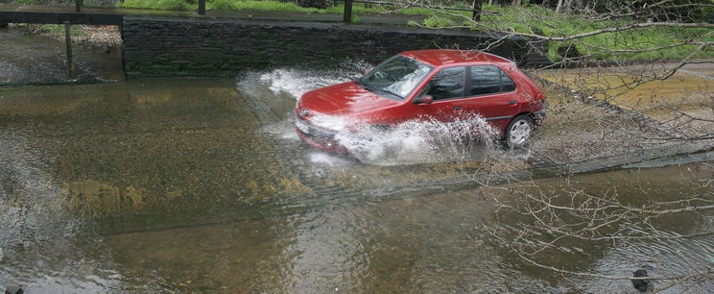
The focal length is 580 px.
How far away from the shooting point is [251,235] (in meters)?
5.98

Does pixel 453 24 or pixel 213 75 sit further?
pixel 453 24

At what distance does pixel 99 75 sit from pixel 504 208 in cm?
871

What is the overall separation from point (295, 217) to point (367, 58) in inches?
307

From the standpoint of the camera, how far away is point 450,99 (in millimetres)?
8547

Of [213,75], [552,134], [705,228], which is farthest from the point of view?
[213,75]

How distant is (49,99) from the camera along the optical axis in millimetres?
9906

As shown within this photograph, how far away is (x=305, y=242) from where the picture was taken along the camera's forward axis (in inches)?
235

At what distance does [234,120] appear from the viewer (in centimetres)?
947

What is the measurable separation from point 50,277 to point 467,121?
5874mm

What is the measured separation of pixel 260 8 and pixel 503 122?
8.52m

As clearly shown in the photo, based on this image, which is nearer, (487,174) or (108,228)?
(108,228)

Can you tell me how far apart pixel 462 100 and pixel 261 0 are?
9.82 m

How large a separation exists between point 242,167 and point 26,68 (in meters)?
7.14

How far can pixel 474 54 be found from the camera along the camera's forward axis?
31.2 feet

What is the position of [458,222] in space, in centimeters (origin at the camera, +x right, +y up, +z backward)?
(118, -88, -673)

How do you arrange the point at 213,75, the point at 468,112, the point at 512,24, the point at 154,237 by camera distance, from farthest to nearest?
the point at 512,24 > the point at 213,75 > the point at 468,112 > the point at 154,237

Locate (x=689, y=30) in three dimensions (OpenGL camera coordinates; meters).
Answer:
(5.50, 1.93, -9.59)

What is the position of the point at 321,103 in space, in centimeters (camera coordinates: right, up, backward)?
(-50, 63, -834)

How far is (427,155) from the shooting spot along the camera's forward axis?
8.46 meters

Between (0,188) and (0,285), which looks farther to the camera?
(0,188)

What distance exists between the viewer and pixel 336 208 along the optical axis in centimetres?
676

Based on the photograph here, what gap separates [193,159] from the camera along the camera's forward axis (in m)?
7.68
